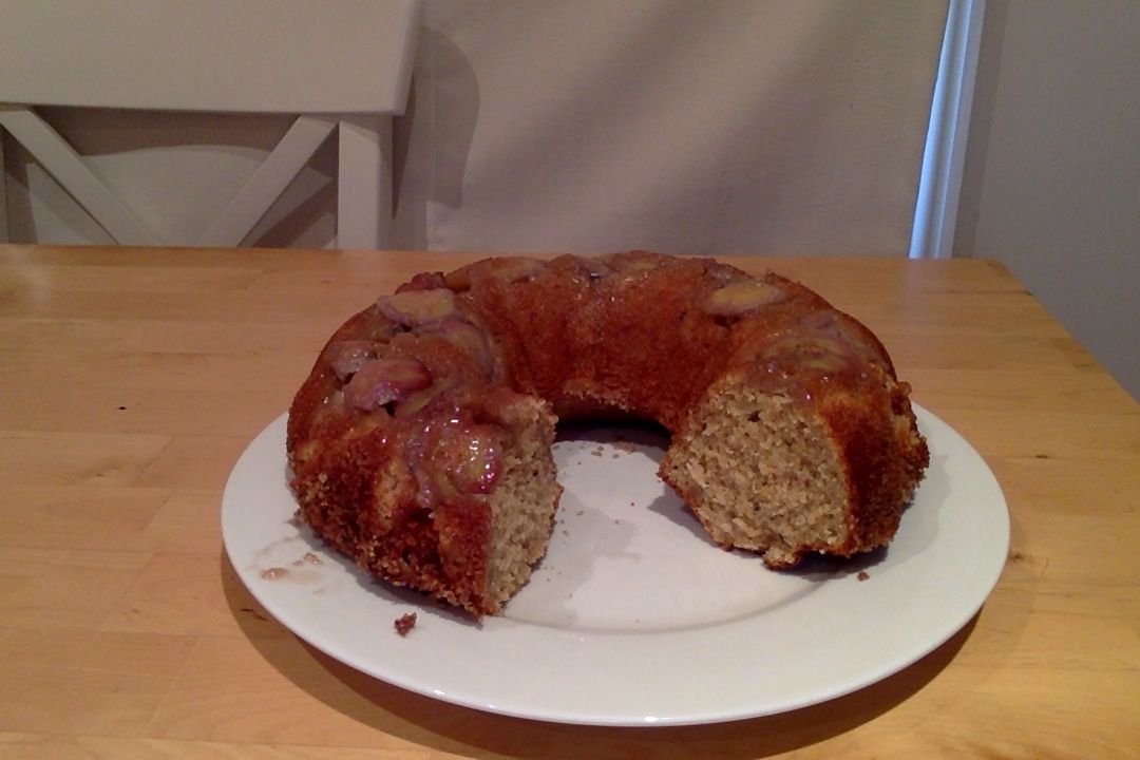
Prompt: In the actual world, pixel (632, 362) is how far from the white ceramic plate at (638, 596)? Measure in inches.
Response: approx 6.3 inches

Prompt: Give me the range from the camera to the white ceramic plate at (638, 596). Measure in inches.
Response: 22.7 inches from the camera.

Prompt: Is pixel (335, 535) or pixel (632, 362) the nearer one?
Response: Pixel (335, 535) is nearer the lens.

